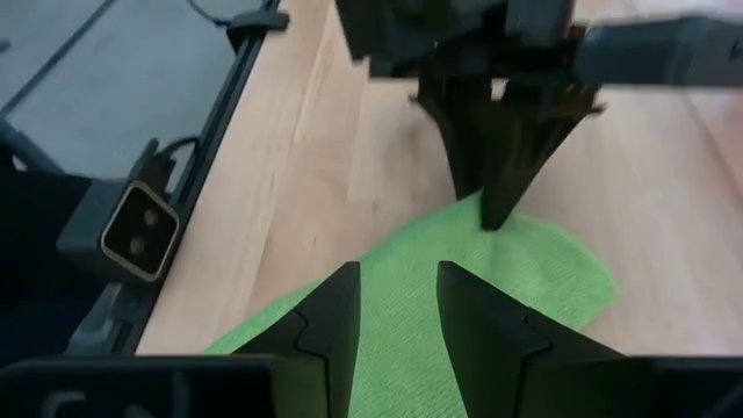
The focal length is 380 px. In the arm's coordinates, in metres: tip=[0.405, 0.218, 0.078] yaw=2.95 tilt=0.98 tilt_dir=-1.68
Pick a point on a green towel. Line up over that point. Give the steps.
Green towel: pixel (529, 260)
Spot straight below the gripper: (416, 359)
Gap right in the image ≈ 0.063 m
Gap up in the image ≈ 0.046 m
Image right, in the arm's axes = (cos(yaw), sin(yaw)) = (cos(2.95), sin(2.95)) = (-0.982, 0.190)
Image up, in the arm's axes = (-sin(yaw), cos(yaw)) = (-0.190, -0.982)
Move = gap right × image right + gap up × image up = 0.063 × (-0.982, 0.190) + 0.046 × (-0.190, -0.982) = (-0.071, -0.033) m
Target = tip + move = (0.405, 0.218) + (-0.071, -0.033) = (0.334, 0.185) m
Length of the move = √((-0.071)² + (-0.033)²) = 0.078 m
Lined up already (within 0.02 m)? 0.078 ≥ 0.02, so no
